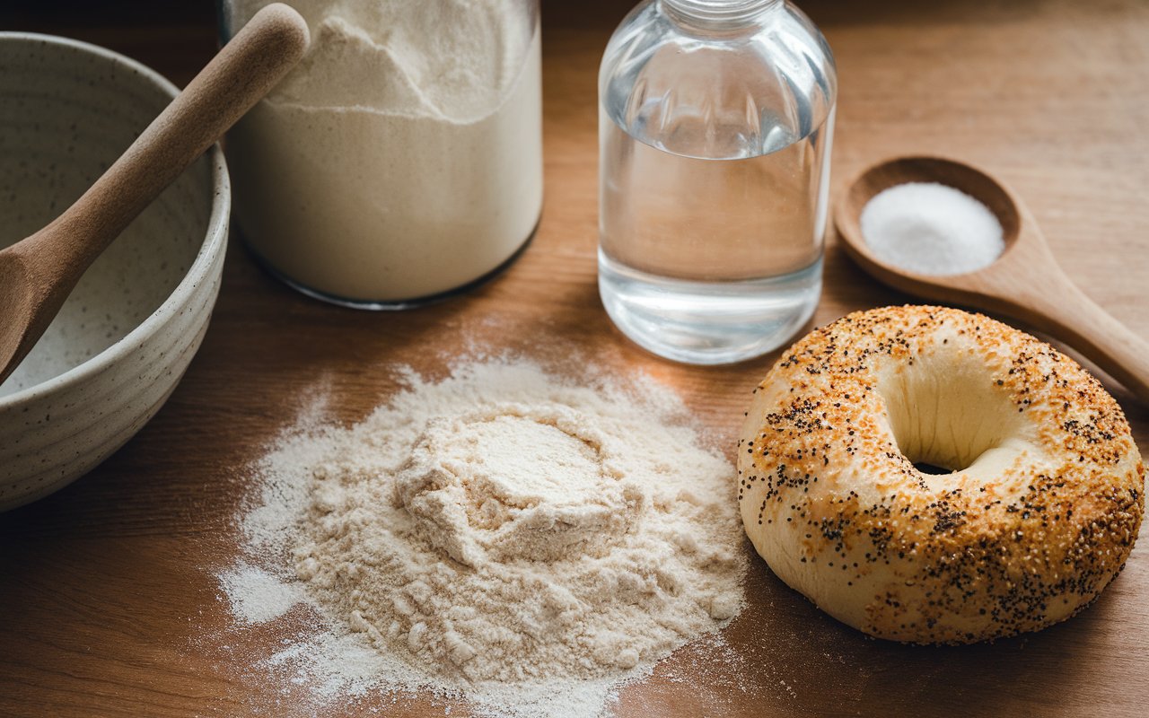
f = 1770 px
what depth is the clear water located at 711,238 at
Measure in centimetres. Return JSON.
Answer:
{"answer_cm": 51.8}
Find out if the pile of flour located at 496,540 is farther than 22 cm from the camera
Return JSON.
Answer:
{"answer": true}
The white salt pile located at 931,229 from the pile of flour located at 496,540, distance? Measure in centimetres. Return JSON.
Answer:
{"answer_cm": 18.3}
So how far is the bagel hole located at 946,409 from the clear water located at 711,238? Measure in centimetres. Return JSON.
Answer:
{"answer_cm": 8.5}
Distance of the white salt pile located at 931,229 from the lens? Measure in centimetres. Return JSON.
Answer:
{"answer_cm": 55.8}
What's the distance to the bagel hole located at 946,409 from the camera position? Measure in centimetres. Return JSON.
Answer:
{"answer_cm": 48.8}
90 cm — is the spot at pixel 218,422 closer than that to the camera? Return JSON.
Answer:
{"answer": true}
